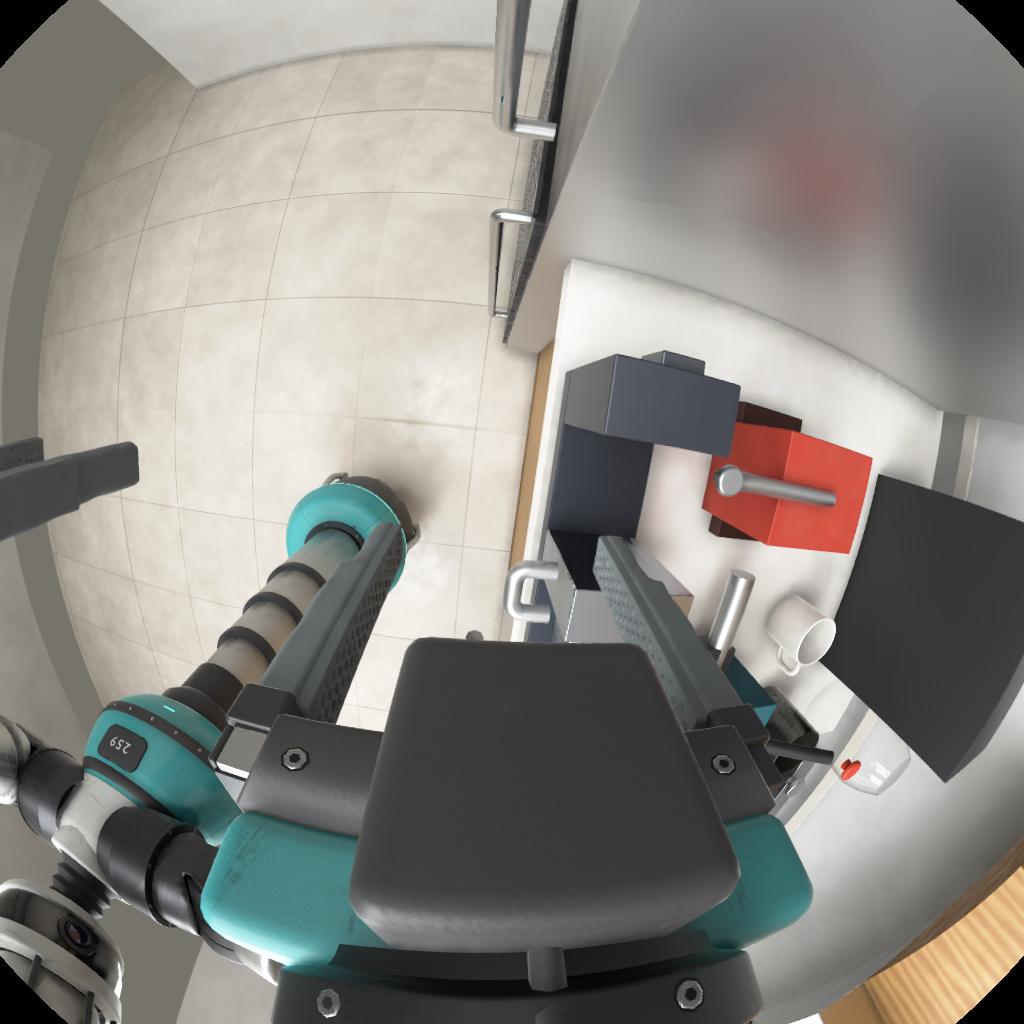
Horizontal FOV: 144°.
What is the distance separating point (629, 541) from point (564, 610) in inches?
6.21

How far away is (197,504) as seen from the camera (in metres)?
1.337

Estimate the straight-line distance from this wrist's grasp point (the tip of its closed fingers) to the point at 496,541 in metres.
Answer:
1.287

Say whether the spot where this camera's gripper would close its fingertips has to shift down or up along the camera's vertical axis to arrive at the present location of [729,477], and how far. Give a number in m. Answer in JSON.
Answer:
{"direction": "up", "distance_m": 0.045}

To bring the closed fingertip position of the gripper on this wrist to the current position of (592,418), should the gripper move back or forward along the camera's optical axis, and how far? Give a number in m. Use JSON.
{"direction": "forward", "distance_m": 0.148}

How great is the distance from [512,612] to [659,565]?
15.6 cm

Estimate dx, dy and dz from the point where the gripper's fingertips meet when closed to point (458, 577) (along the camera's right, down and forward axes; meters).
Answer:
(-0.192, 0.226, 1.311)

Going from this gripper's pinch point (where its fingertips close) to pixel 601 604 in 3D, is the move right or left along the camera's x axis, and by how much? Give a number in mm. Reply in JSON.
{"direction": "right", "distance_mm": 77}

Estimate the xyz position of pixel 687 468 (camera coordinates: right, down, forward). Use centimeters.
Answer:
(22.5, -5.6, 48.9)

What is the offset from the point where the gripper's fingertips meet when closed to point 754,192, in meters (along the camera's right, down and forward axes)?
(0.175, -0.239, 0.020)

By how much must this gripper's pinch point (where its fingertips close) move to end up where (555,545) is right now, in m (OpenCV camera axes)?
(0.049, 0.019, 0.243)

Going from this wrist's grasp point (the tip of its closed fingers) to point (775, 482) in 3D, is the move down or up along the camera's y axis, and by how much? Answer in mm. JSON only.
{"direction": "up", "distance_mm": 43}

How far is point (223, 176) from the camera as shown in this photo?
0.971 meters

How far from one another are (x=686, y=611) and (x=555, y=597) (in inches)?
4.81

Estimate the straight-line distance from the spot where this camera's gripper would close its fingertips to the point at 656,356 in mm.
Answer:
229

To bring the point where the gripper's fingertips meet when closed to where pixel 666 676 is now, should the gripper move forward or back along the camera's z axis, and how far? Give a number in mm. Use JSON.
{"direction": "back", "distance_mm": 75}

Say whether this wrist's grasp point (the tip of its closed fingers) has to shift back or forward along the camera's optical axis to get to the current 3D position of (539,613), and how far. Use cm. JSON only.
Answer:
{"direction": "forward", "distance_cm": 18.6}

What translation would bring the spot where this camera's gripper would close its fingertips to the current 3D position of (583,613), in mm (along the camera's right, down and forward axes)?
(63, 67, 151)

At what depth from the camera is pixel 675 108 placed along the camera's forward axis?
131 millimetres

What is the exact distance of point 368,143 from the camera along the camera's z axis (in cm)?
101.6
